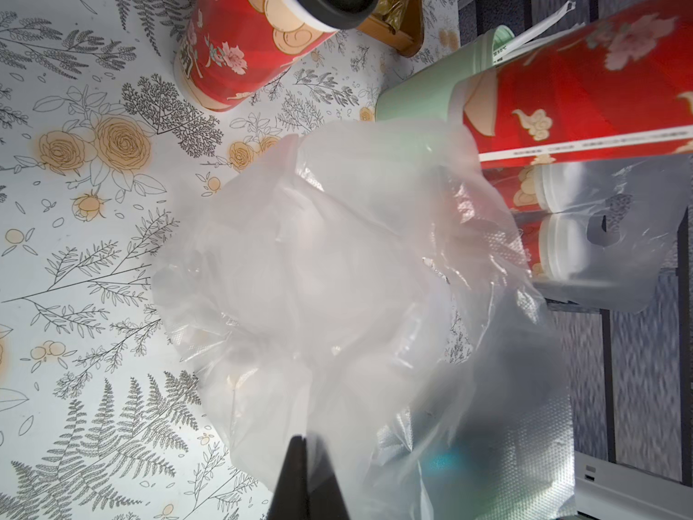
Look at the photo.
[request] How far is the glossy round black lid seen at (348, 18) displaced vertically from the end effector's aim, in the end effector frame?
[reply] Move 12.8 centimeters up.
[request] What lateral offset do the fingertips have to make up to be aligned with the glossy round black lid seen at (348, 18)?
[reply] Approximately 2.5 centimeters to the right.
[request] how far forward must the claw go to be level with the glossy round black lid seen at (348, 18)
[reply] Around 14.7 centimeters forward.
